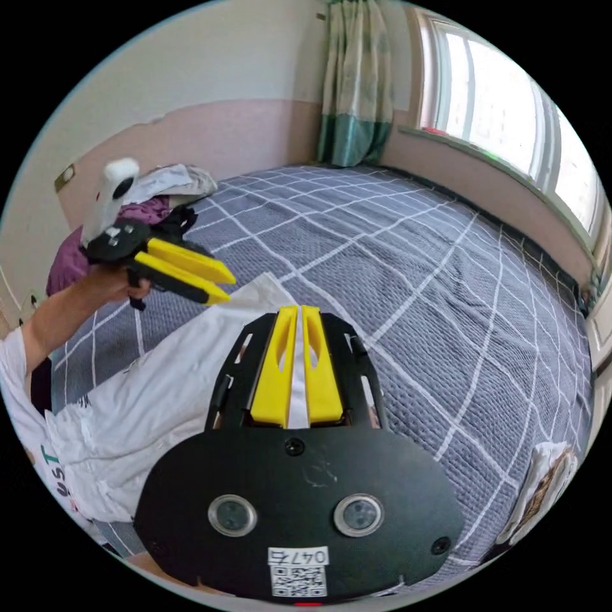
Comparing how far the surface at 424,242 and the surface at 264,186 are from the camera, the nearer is the surface at 424,242.
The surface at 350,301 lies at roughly 11.5 inches from the camera.
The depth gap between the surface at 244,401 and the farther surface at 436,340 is 7.6 inches.
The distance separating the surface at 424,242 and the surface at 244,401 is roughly 21.7 inches.
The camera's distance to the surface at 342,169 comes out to 38.0 inches.
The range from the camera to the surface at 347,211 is 19.8 inches.
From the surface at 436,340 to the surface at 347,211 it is 17.6 inches.
